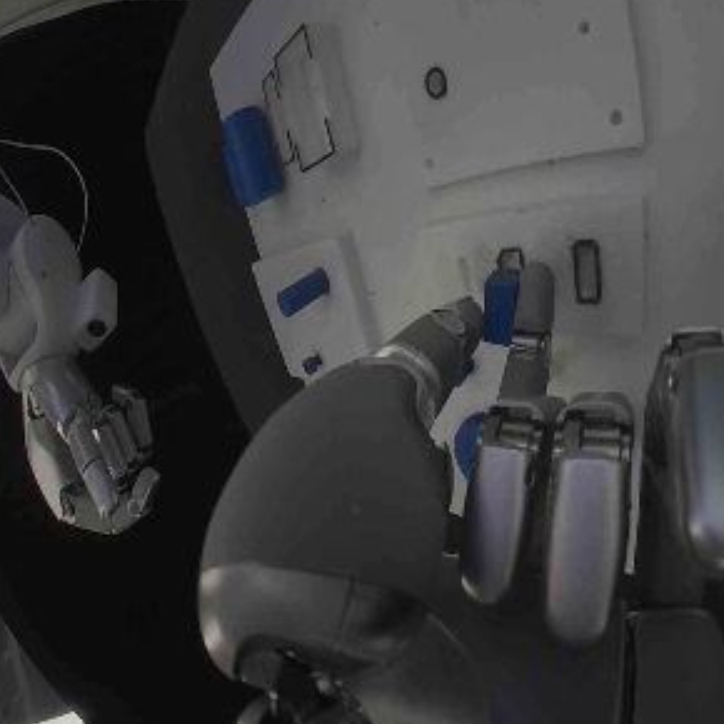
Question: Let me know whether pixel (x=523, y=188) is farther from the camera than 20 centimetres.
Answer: nope

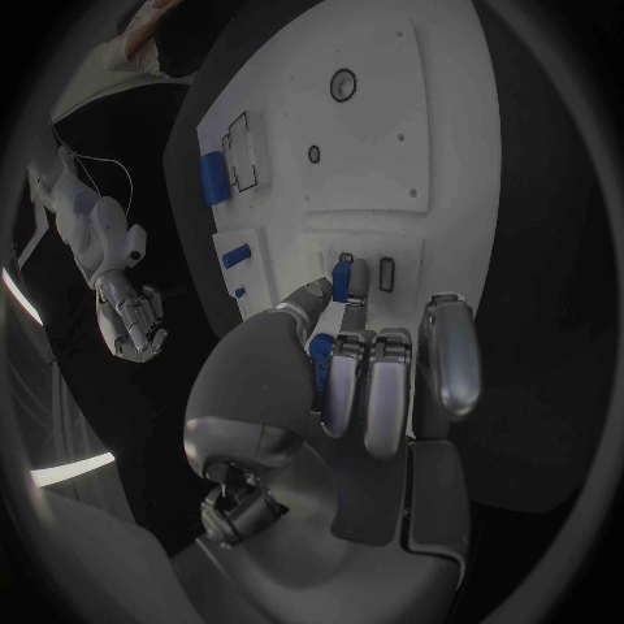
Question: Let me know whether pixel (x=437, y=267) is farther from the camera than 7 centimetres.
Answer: yep

